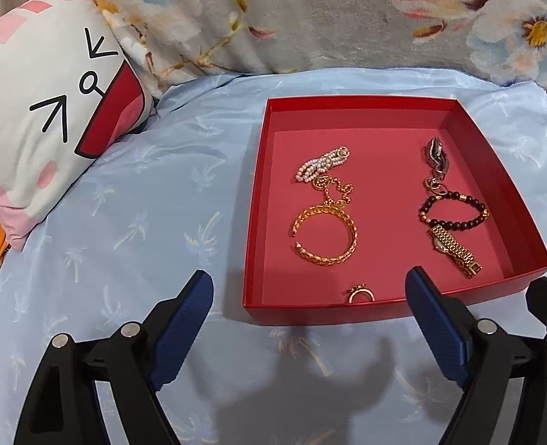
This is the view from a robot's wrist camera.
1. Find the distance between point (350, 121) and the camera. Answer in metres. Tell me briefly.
Estimated at 0.318 m.
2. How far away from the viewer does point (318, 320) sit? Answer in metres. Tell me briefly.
I'd estimate 0.188 m.
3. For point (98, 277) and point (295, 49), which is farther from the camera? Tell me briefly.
I'd go with point (295, 49).
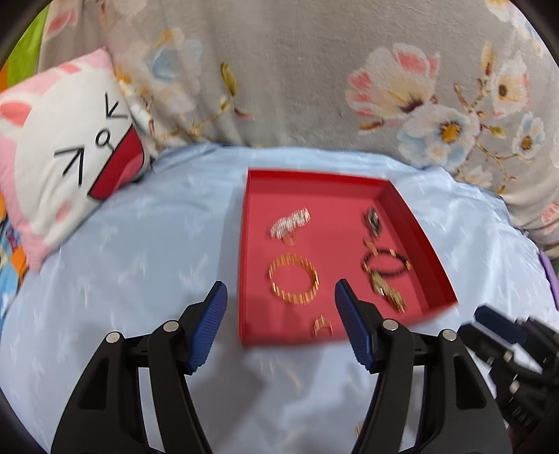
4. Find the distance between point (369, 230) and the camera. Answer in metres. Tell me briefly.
Estimated at 0.311 m.
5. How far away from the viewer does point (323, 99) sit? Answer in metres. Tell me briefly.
I'd estimate 0.346 m.
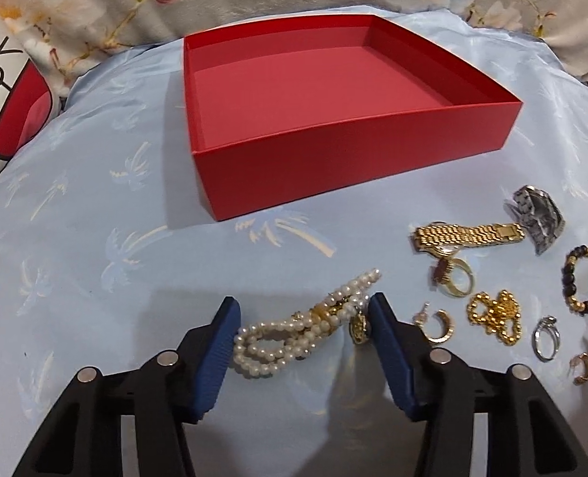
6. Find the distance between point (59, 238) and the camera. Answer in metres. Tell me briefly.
Estimated at 0.156 m.
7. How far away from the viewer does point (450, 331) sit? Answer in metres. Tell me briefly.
I'd estimate 0.114 m.
